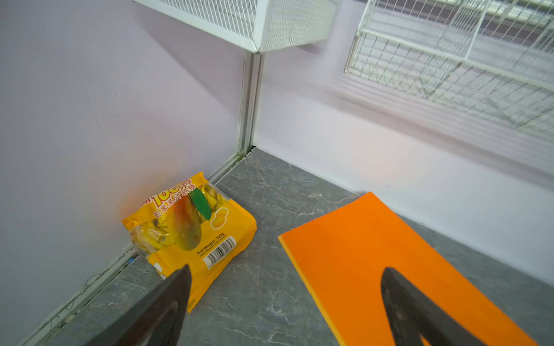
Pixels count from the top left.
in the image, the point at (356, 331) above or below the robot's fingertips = below
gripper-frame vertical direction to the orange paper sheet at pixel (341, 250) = down
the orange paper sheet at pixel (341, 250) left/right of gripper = right
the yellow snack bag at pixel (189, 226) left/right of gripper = left
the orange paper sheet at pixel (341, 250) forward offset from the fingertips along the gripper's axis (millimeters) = 204
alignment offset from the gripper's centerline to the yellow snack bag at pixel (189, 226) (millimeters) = 128 to the left; 107 down
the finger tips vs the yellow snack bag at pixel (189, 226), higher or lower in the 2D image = lower
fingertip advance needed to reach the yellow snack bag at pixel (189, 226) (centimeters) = 16
